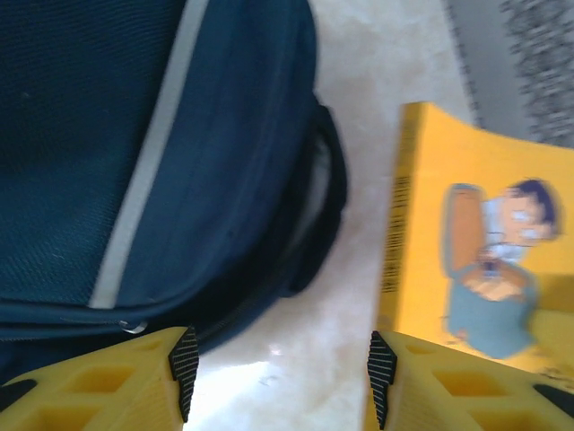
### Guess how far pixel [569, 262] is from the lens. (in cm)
21.2 centimetres

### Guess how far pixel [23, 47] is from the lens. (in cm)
13.6 centimetres

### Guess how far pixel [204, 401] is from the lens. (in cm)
25.5 centimetres

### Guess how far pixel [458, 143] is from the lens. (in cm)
19.3 centimetres

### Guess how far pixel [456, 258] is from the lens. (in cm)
19.3 centimetres

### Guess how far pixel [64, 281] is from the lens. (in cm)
15.6 centimetres

